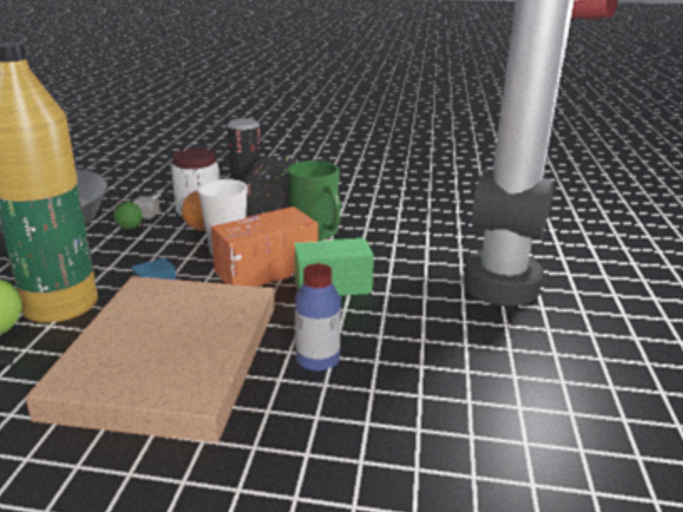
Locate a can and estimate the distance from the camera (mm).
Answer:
(243, 148), 1015 mm

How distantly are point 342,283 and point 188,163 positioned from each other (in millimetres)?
341

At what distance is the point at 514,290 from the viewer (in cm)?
76.1

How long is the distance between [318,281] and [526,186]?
0.281 metres

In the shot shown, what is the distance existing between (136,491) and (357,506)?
0.594ft

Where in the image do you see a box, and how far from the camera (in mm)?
(260,246), 785 mm

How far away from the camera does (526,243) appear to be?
2.496 ft

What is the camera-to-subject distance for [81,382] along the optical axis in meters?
0.584

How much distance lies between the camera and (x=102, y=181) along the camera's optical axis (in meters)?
1.020

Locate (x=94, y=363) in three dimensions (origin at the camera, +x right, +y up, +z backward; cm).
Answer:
(-24.4, -10.6, -60.9)

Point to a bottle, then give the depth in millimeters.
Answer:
(35, 191), 653 millimeters

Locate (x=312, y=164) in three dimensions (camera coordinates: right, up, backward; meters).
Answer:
(-0.046, 0.141, -0.953)

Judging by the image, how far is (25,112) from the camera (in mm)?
623

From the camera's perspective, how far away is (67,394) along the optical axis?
1.866 ft

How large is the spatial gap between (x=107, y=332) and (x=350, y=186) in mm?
585

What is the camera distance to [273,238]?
31.16 inches

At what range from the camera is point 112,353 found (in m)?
0.624
